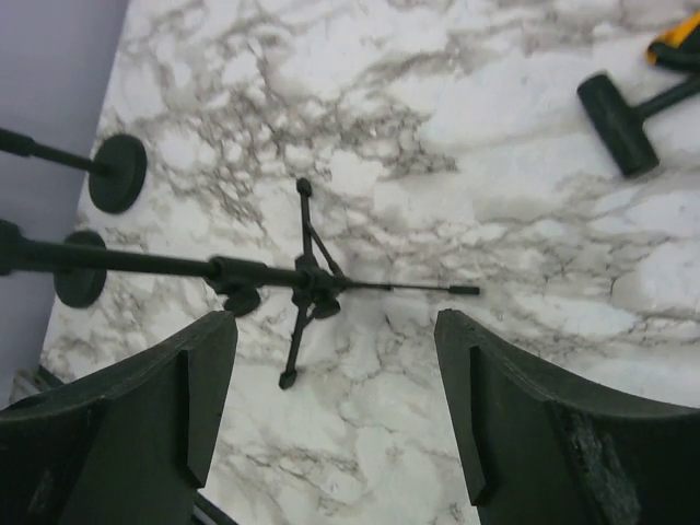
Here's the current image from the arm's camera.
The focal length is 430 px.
Input: What is the distance between the camera and the spot at (623, 186), in mm?
Output: 286 millimetres.
Input: what is distance of the spot at (251, 231) to the camera
Answer in mm.
Output: 448 millimetres.
Input: what is distance between the spot at (562, 272) and the spot at (623, 186)
Answer in mm.
Output: 70 millimetres.
Input: From the camera's point of view, which is nearer: the spot at (322, 210) or the spot at (58, 295)?
Output: The spot at (322, 210).
Input: Is it the spot at (11, 287) or the spot at (562, 272) that's farther from the camera?
Output: The spot at (11, 287).
Input: If I drew a straight line from the spot at (251, 231) to the spot at (11, 287), how long would it be, in mm?
Output: 433 millimetres.
